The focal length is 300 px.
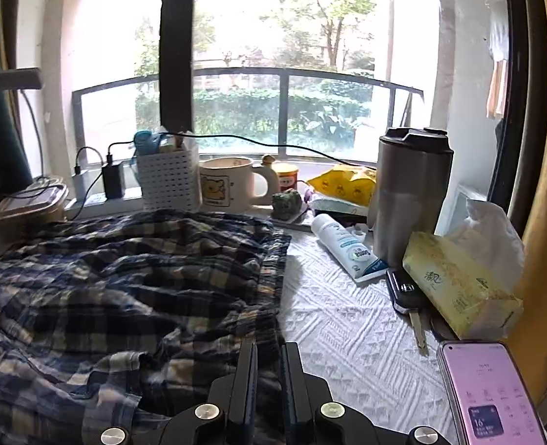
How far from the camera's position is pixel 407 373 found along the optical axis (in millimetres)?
200

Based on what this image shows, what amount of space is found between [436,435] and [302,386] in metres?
0.04

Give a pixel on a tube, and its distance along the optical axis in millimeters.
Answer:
(347, 246), 349 millimeters

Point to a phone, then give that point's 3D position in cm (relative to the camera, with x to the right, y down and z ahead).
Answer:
(500, 425), at (15.6, 12.5, 12.4)

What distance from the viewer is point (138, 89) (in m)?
1.85

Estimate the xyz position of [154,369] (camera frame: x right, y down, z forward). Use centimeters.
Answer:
(-8.1, 9.6, 17.3)

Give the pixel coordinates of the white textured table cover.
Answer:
(347, 332)

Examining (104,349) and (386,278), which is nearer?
(104,349)

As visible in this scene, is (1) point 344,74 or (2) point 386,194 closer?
(2) point 386,194

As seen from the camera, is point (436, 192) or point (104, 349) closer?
point (104, 349)

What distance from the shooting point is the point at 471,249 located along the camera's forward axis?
0.26 m

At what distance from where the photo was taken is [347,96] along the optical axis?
1.97 m

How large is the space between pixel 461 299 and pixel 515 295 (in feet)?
0.23

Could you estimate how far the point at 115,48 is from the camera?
1.69 metres

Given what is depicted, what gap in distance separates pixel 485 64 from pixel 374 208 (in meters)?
1.78

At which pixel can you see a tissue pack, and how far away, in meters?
[460,283], 0.218 meters

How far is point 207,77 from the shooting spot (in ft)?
6.17

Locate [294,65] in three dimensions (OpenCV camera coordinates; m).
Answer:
(0.145, -1.082, 1.867)

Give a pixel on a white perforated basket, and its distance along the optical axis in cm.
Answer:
(168, 181), 46.5 cm

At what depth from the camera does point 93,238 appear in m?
0.38

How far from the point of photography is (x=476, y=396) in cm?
15.0

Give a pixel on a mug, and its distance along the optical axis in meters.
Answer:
(226, 183), 0.483 meters

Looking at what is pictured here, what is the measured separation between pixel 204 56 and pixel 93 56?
0.84 metres
